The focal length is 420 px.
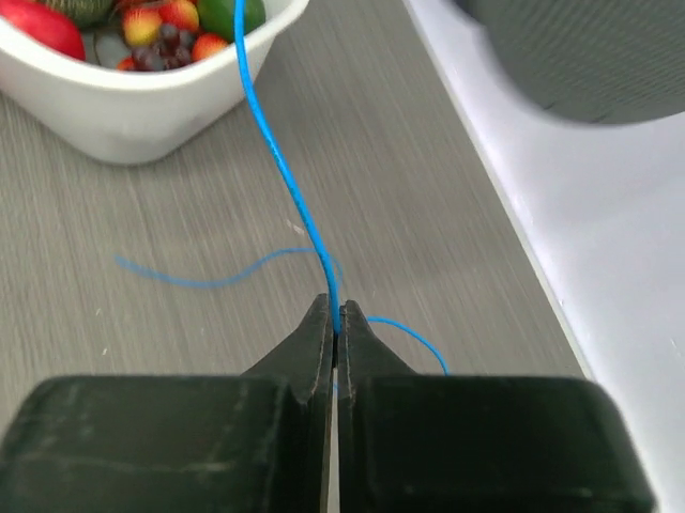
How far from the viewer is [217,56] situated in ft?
1.048

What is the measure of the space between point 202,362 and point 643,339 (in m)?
0.523

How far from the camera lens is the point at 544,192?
1.959 ft

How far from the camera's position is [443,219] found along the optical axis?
21.69 inches

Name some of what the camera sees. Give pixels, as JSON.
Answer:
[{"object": "cable", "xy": [284, 171]}]

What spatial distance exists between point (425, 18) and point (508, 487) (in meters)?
0.819

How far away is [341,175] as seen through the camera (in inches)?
20.02

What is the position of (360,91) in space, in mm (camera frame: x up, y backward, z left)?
(228, -577, -22)

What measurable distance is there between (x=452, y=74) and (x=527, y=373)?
479mm

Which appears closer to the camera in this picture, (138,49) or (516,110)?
(138,49)

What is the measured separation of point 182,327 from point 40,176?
7.28 inches

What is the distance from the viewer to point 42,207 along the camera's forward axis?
0.361 meters

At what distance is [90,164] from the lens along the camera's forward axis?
0.391 metres

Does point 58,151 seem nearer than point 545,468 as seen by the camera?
No

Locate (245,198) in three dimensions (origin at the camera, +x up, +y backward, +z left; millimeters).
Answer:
(61, -444, 104)

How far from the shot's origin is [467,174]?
60.3cm

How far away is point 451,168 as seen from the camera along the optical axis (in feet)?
1.947
